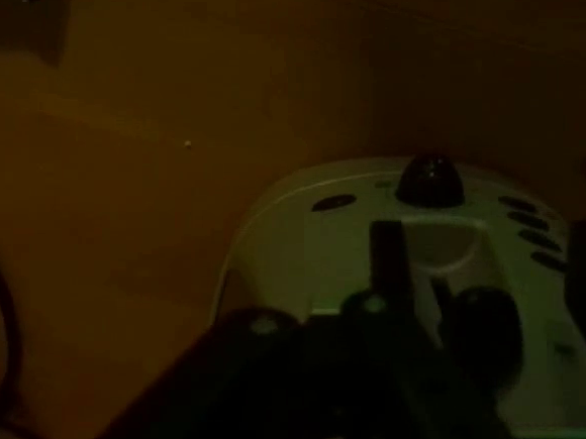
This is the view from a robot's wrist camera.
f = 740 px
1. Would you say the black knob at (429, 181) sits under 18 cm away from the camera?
Nope
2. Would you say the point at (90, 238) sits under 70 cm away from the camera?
Yep
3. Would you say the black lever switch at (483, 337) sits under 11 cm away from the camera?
Nope
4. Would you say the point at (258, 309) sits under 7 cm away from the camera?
Nope
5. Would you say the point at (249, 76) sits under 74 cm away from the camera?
Yep
